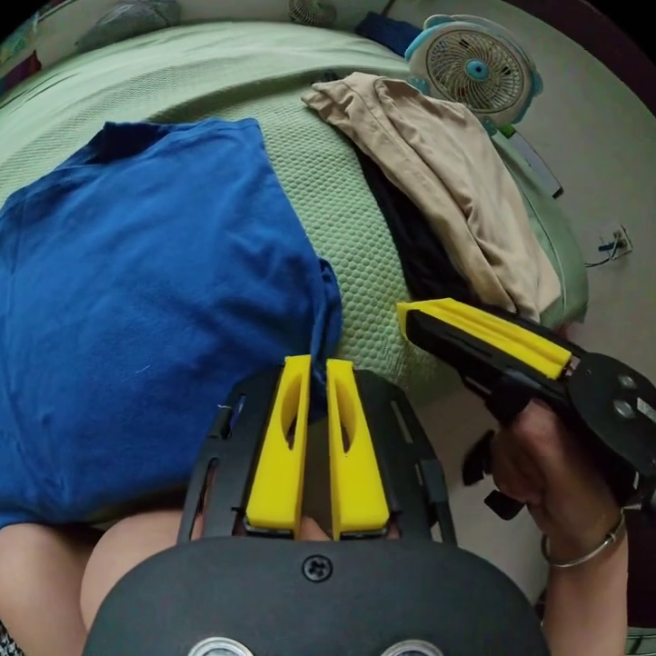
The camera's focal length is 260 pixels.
Query: How far is the point at <382, 216> from me, looking through this camera, in mm? Roughly is fine. Tell me briefly.
Result: It's roughly 242 millimetres from the lens.
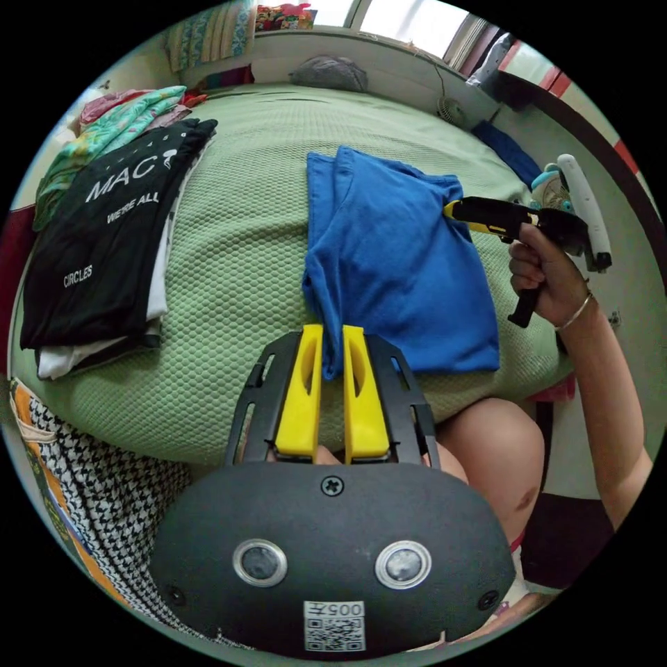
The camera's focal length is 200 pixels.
Query: How far is the point at <221, 266> from me, looking through this camera, in mm? Roughly is fine. Tell me briefly.
Result: It's roughly 177 millimetres from the lens.
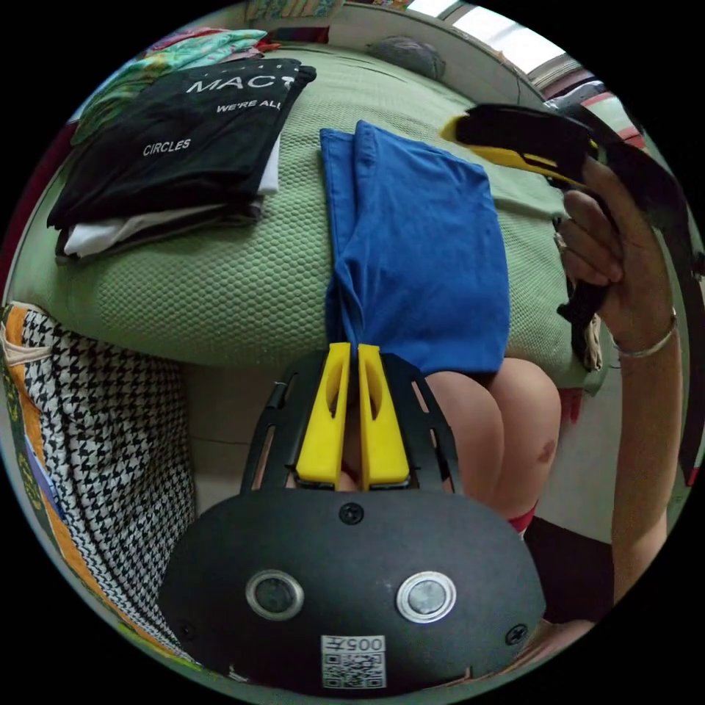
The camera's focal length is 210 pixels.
Query: How far is the point at <227, 481> from me, looking through this camera, in mm? Roughly is fine. Tell me briefly.
Result: It's roughly 574 millimetres from the lens.
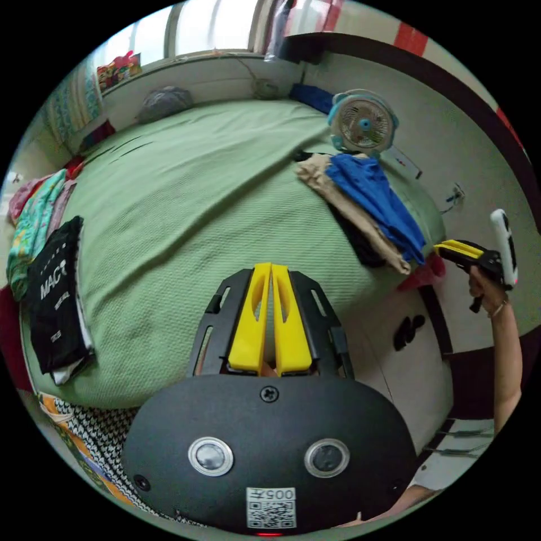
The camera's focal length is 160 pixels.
Query: How far is the point at <175, 218> from me, looking through this camera, in mm? Roughly is fine. Tell me briefly.
Result: It's roughly 333 millimetres from the lens.
